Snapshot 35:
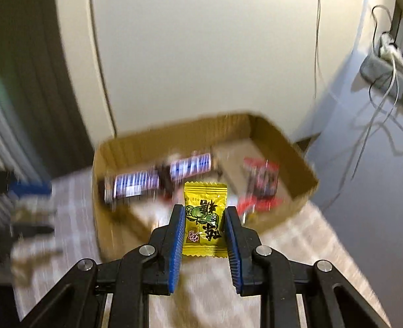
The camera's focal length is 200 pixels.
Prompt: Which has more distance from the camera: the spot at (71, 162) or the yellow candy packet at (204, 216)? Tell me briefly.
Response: the spot at (71, 162)

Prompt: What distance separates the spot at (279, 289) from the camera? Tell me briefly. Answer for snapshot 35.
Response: That's 5.5 centimetres.

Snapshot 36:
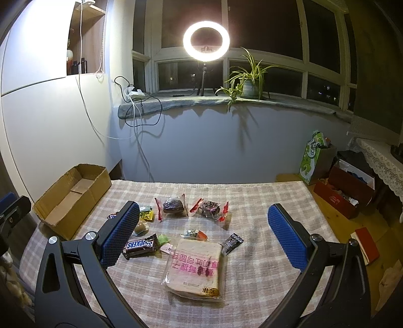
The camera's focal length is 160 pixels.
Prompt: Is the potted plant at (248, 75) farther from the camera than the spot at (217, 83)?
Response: no

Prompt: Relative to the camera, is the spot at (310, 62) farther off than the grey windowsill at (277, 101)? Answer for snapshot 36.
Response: yes

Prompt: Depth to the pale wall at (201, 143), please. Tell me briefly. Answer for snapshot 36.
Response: 81.8 centimetres from the camera.

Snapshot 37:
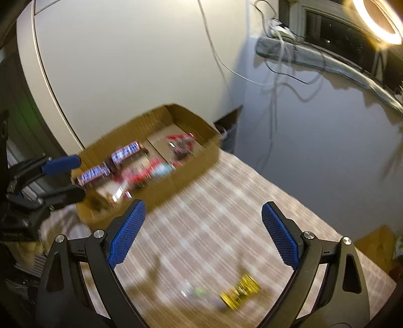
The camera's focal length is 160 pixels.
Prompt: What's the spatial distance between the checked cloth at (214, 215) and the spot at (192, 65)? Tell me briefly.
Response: Close to 38.1 centimetres.

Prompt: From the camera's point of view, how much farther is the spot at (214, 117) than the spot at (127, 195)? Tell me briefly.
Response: Estimated 37.5 centimetres.

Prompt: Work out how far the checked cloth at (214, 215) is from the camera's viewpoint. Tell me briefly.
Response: 22.0 centimetres or so.

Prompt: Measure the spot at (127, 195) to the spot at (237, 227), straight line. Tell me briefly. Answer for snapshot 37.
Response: It's about 17.0 centimetres.

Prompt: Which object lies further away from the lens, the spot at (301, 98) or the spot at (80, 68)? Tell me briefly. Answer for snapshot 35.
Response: The spot at (301, 98) is farther.

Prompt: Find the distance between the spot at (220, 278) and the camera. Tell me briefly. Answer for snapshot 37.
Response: Estimated at 15.7 centimetres.

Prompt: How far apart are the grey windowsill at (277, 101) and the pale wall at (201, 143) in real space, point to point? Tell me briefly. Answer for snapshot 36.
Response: My estimate is 48.7 centimetres.

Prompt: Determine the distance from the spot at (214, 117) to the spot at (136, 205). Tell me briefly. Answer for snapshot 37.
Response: It comes to 52.8 centimetres.

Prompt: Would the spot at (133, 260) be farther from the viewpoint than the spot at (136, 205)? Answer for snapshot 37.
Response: yes

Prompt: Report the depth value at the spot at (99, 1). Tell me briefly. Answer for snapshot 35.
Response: Roughly 15.5 centimetres.

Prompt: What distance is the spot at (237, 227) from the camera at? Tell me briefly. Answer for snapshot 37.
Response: That's 20.4 centimetres.

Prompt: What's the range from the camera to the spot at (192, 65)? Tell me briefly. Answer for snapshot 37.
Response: 37.7 centimetres from the camera.

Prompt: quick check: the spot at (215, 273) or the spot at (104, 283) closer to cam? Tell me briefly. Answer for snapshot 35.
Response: The spot at (104, 283) is closer to the camera.

